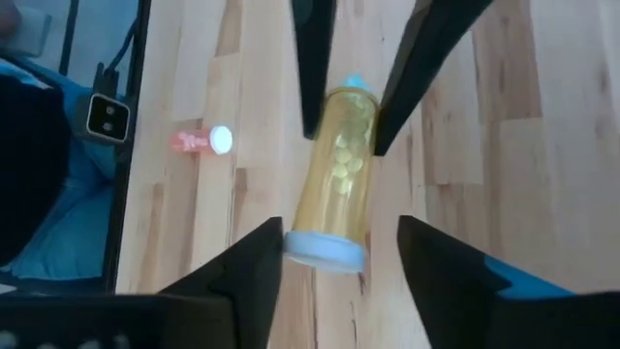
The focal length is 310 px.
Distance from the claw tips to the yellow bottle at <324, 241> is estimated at 0.9 inches.
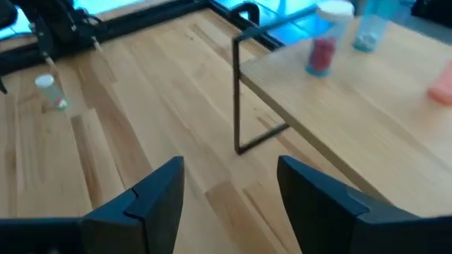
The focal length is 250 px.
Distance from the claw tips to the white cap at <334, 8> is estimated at 6.5 inches.
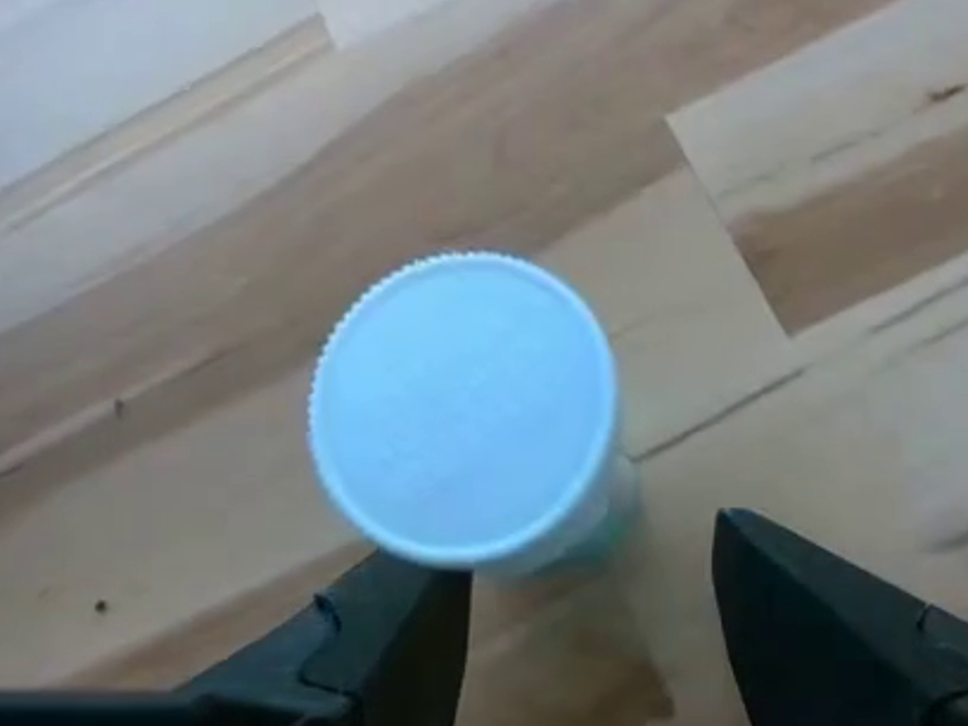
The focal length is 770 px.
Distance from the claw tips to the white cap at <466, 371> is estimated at 2.0 inches.
